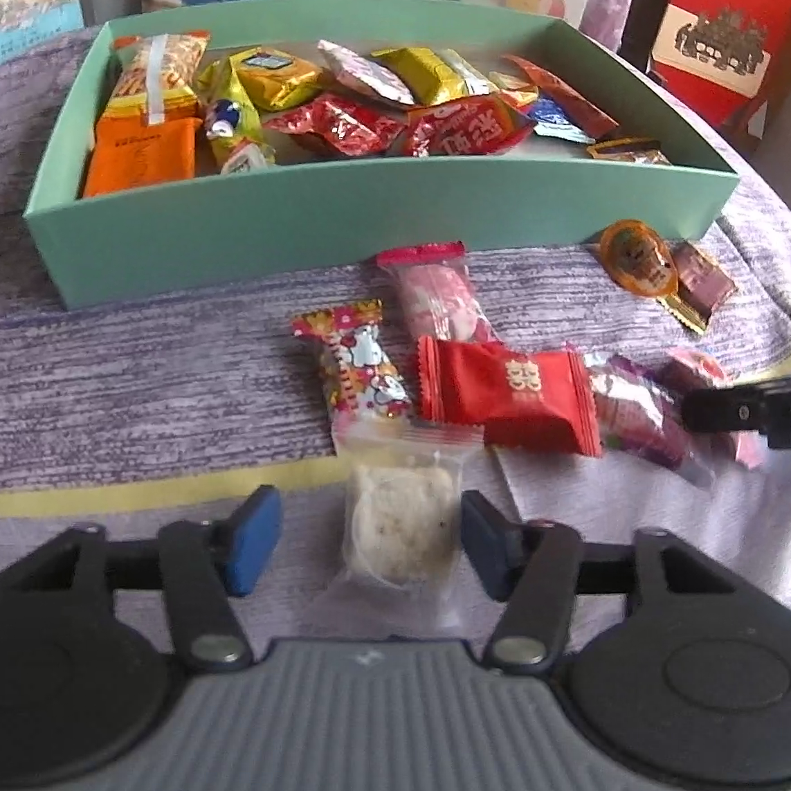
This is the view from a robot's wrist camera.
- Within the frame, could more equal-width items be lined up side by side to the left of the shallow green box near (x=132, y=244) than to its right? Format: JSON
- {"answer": "no"}
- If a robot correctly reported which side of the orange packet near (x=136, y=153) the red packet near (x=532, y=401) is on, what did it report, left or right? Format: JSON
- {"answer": "right"}
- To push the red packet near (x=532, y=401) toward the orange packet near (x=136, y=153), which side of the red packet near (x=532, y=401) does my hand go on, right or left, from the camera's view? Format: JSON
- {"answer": "right"}
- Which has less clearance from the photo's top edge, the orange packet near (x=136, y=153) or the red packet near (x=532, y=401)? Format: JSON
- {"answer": "the orange packet"}
